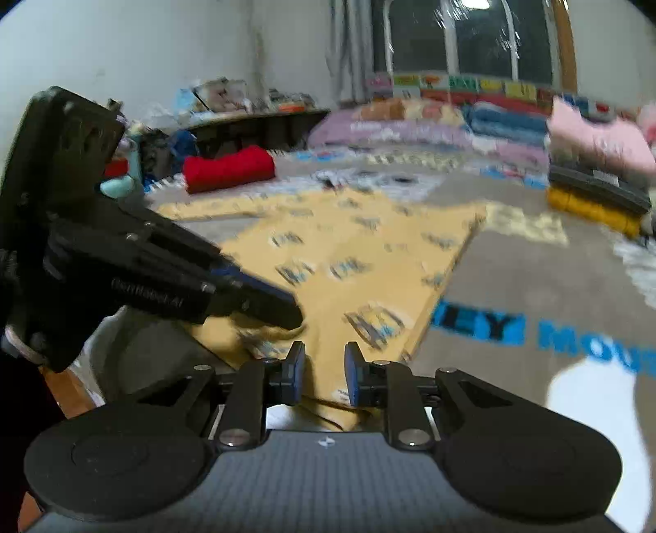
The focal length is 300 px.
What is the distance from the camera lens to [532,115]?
0.962 m

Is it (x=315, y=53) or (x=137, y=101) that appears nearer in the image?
(x=137, y=101)

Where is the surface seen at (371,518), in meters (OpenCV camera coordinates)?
(0.007, 0.036, 0.035)

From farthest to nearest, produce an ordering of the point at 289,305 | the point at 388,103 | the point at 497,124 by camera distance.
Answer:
the point at 388,103 → the point at 497,124 → the point at 289,305

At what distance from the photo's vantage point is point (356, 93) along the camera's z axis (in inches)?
64.33

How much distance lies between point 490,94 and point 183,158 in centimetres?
161.4

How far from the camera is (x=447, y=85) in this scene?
1381 mm

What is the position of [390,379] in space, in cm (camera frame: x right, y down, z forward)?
(2.0, 3.1, 8.9)

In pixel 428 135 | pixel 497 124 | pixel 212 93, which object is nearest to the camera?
pixel 497 124

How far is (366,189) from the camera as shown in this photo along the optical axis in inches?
19.33

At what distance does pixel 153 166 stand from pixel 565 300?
1.459m

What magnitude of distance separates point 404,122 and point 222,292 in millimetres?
1432

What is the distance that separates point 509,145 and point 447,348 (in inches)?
48.10

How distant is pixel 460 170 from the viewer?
668mm

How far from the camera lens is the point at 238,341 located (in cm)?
18.8

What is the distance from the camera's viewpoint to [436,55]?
4.456 feet

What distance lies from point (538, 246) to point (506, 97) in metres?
1.509

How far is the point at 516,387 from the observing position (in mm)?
138

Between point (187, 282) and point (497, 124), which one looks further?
point (497, 124)

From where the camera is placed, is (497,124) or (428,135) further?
(428,135)

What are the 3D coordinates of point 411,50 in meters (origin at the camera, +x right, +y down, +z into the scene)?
(0.527, -1.347, 1.410)

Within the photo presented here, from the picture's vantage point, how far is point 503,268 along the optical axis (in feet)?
0.811

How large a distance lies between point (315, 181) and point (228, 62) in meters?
1.848
